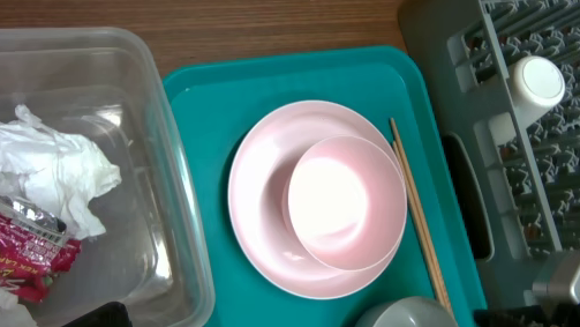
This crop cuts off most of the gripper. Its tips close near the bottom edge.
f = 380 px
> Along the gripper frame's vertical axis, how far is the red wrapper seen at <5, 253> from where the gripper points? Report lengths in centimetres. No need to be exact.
6 centimeters down
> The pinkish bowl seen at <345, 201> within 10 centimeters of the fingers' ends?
Nope
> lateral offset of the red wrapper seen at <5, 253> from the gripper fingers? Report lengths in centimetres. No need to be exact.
19 centimeters to the left
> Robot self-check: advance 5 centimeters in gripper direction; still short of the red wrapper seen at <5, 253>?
Yep
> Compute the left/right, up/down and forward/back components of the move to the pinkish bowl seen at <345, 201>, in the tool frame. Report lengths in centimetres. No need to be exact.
3 centimeters to the right, 10 centimeters down, 26 centimeters forward
